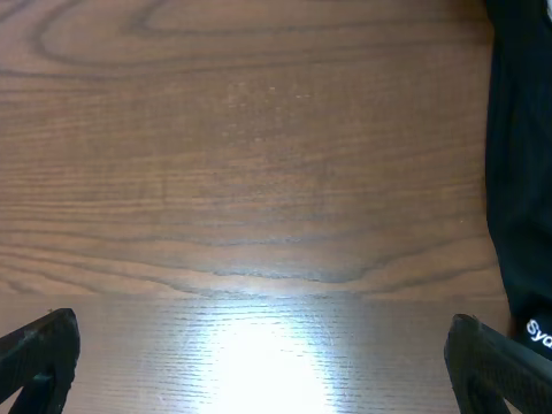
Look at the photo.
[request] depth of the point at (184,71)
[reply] Somewhere near 32.1 cm.
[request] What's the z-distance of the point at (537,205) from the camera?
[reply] It's roughly 25.9 cm from the lens.
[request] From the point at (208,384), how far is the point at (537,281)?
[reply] It comes to 27.5 cm.
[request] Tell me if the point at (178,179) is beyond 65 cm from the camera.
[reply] No
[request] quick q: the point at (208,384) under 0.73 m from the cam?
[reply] Yes
